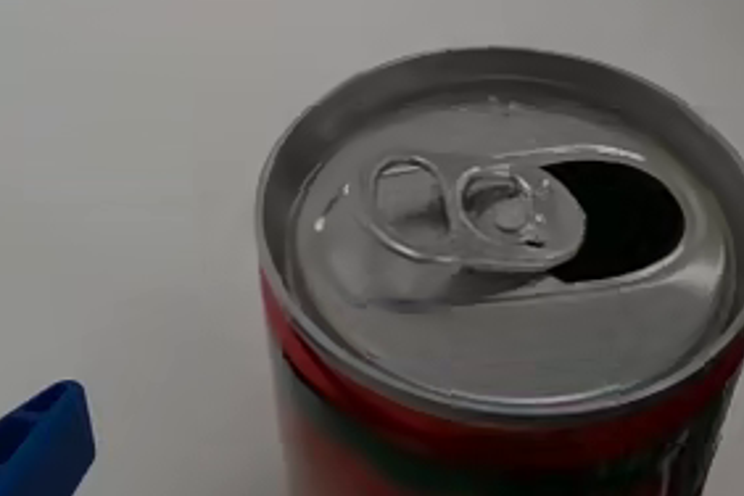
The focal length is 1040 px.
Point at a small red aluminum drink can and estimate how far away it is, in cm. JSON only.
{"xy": [515, 420], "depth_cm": 9.2}
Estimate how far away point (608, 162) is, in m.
0.116
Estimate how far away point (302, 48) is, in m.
0.296
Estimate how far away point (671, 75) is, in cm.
29.5
